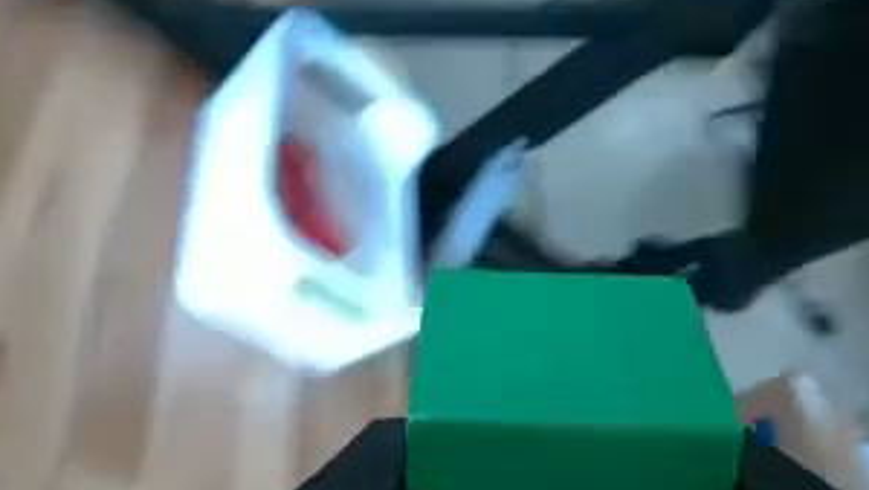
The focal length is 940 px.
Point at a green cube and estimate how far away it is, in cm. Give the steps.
Position in the image: (574, 413)
Opposite edges: (409, 456), (736, 473)
Size in pixels = sqrt((736 - 409)^2 + (473 - 456)^2) = 327 px
True size: about 3.0 cm
Distance = focal length * true size / size in pixels = 940 * 3.0 / 327 = 8.6 cm
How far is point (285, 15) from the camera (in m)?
0.597
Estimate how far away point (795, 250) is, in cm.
14.6
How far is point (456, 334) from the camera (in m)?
0.097
